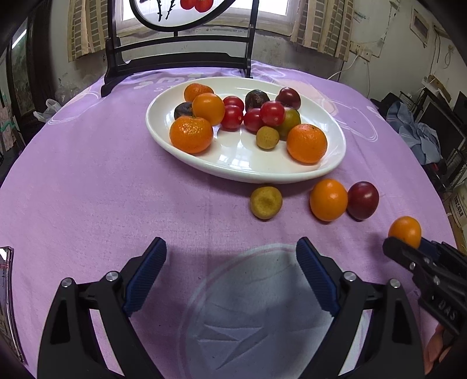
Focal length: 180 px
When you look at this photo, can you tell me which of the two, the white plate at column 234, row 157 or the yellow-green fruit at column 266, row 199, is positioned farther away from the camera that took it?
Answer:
The white plate is further.
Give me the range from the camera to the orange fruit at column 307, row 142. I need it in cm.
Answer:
That's 16.4 centimeters.
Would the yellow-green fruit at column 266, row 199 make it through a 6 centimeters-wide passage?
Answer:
yes
